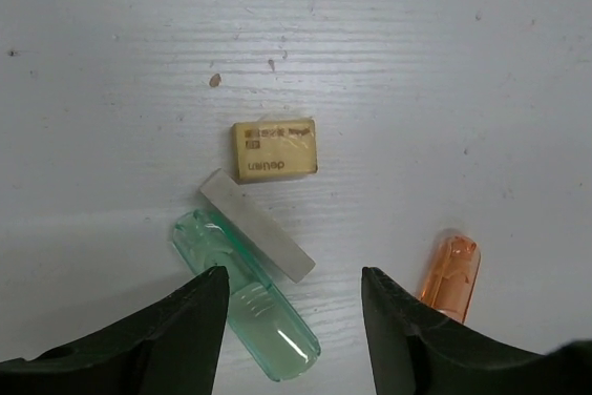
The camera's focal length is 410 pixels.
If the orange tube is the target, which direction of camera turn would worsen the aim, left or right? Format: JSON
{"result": "left"}

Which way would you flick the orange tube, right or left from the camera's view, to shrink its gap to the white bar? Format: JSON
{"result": "left"}

